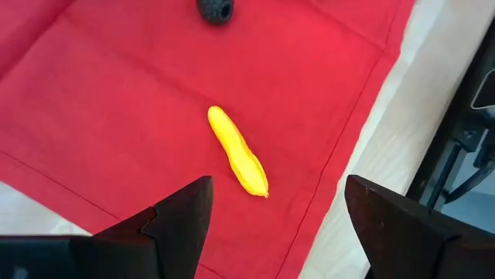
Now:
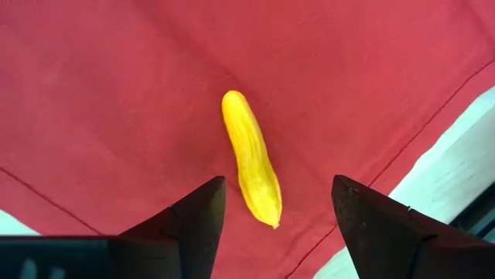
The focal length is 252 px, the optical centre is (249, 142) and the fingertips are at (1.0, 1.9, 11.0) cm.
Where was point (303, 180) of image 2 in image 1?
[279, 160]
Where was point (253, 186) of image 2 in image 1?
[241, 168]
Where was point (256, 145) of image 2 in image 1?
[236, 138]
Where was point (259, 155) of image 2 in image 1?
[240, 144]
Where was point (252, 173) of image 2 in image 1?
[238, 158]
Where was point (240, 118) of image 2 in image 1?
[222, 122]
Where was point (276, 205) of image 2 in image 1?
[263, 180]
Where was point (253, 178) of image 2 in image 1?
[240, 162]
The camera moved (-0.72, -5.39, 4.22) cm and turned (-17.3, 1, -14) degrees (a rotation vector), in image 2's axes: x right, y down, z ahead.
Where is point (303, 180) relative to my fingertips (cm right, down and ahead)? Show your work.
In image 1: (279, 160)
Lens distortion: small
Without the rotation = (279, 160) rotated by (17.3, -1, 14) degrees = (279, 90)
Disparity in y = 90 - 180 = -90 px
Pixels from centre = 90 - 142 = -52 px
Depth = (focal length · move down - pixels from centre · move ahead) / disparity = (252 · (-5.39) - (-52) · 4.22) / (-90) = (-1358.28 - (-219.44)) / (-90) = -1138.84 / (-90) = 12.7 cm
Right of the camera = (x - centre x) · depth / focal length = (303 - 249) · 12.7 / 252 = 2.7 cm
Down from the camera = (y - centre y) · depth / focal length = (180 - 142) · 12.7 / 252 = 1.9 cm
From the fingertips = (right, down, depth) - fingertips = (2.7, 1.9, 12.7) - (1.0, 1.9, 11.0) = (1.7, 0.0, 1.7) cm
Would closing now pinch that exact spot? no
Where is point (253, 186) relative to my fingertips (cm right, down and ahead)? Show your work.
In image 1: (241, 168)
Lens distortion: small
Without the rotation = (241, 168) rotated by (17.3, -1, 14) degrees = (240, 89)
Disparity in y = 89 - 186 = -97 px
Pixels from centre = 89 - 142 = -53 px
Depth = (focal length · move down - pixels from centre · move ahead) / disparity = (252 · (-5.39) - (-53) · 4.22) / (-97) = (-1358.28 - (-223.66)) / (-97) = -1134.62 / (-97) = 11.7 cm
Right of the camera = (x - centre x) · depth / focal length = (253 - 249) · 11.7 / 252 = 0.2 cm
Down from the camera = (y - centre y) · depth / focal length = (186 - 142) · 11.7 / 252 = 2.0 cm
From the fingertips = (right, down, depth) - fingertips = (0.2, 2.0, 11.7) - (1.0, 1.9, 11.0) = (-0.8, 0.1, 0.7) cm
Would closing now pinch that exact spot? maybe
